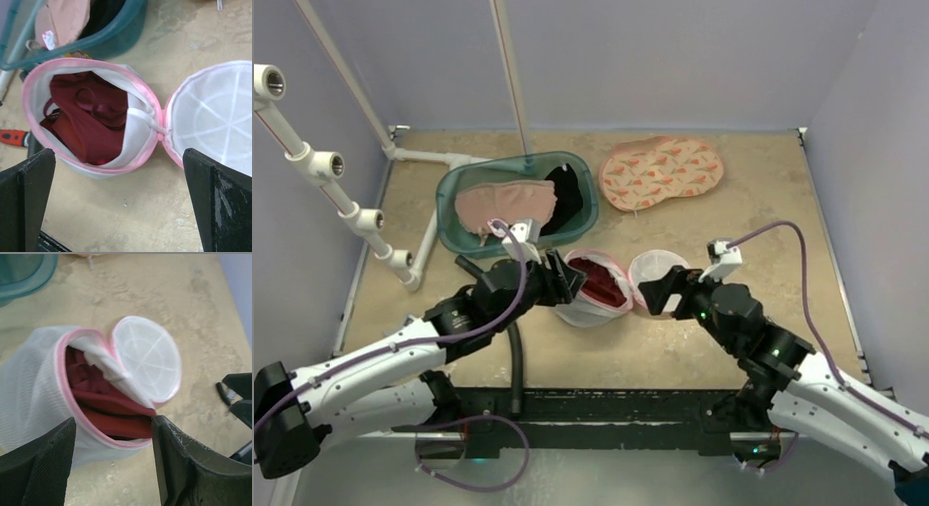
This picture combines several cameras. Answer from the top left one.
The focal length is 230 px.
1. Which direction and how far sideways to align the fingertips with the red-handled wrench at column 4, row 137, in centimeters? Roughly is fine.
26 centimeters left.
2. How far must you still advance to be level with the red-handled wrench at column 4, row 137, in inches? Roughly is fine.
9 inches.
